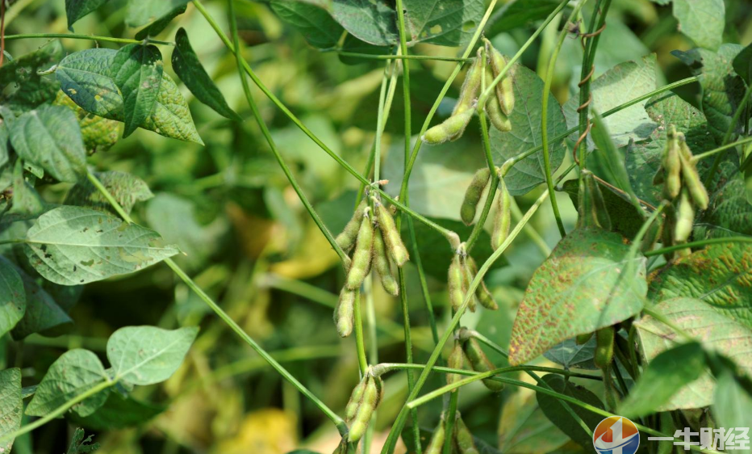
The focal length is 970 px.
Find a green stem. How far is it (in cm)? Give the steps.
Location: (84, 38)
Edge pixels: (6, 35), (174, 43)
Apparent size = √((174 - 6)² + (43 - 35)²) = 168 px
Real size ≈ 9.6 cm
Distance from the camera = focal length × real size / apparent size = 970 × 9.6 / 168 = 55.4 cm
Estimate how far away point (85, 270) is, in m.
0.552
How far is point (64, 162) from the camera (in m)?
0.490
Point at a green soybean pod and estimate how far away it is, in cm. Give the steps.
Location: (361, 253)
Edge pixels: (354, 289), (369, 208)
Apparent size = √((369 - 354)² + (289 - 208)²) = 82 px
Real size ≈ 4.6 cm
Distance from the camera = focal length × real size / apparent size = 970 × 4.6 / 82 = 54.4 cm
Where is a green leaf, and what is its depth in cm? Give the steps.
Location: (89, 246)
Edge pixels: (26, 243), (177, 250)
Apparent size = √((177 - 26)² + (250 - 243)²) = 151 px
Real size ≈ 8.7 cm
Distance from the camera = focal length × real size / apparent size = 970 × 8.7 / 151 = 55.9 cm
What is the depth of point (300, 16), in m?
0.632
